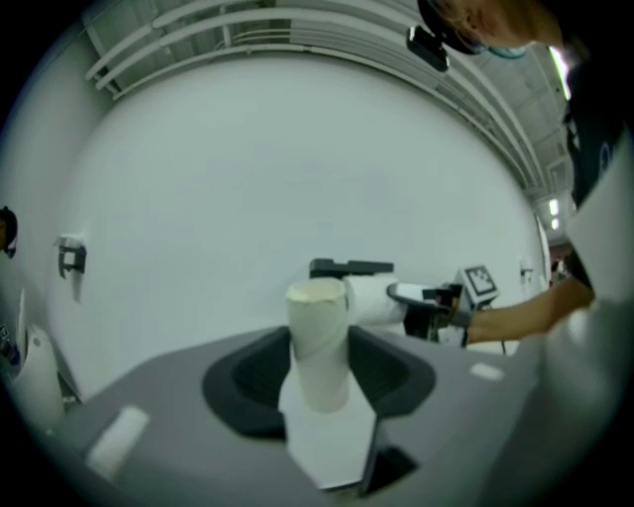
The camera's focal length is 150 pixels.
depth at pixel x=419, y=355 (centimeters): 5.6
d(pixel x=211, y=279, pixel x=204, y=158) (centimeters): 37.4
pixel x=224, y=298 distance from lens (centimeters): 30.8
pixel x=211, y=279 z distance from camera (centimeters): 30.9
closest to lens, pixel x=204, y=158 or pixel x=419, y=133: pixel x=204, y=158
